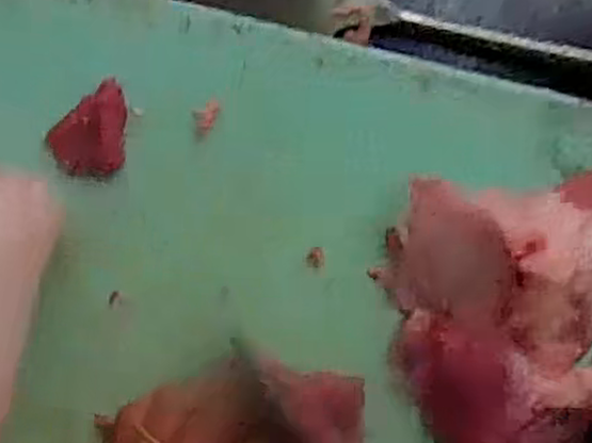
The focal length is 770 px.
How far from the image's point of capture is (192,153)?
1.130 feet

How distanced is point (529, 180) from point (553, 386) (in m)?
0.088

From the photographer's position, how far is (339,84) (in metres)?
0.351

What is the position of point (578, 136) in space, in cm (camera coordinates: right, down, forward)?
(11.8, -3.6, 36.7)

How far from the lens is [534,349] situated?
33.2 centimetres

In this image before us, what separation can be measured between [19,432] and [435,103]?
0.235 m

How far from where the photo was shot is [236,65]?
0.345m

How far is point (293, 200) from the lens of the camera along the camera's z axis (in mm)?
351

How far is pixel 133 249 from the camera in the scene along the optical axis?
34.0 cm

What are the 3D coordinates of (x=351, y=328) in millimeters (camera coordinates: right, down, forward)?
(23, 48, 352)

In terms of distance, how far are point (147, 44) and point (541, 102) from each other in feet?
0.568

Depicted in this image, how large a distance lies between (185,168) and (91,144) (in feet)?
0.145

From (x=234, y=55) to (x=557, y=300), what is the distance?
16.6 cm

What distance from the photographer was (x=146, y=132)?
1.121 feet

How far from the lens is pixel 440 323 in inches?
13.19

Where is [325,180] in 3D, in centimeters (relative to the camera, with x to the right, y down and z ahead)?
(1.1, -1.8, 35.3)

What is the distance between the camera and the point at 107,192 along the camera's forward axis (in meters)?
0.338

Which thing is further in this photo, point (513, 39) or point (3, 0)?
point (513, 39)

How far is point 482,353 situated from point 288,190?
105 millimetres
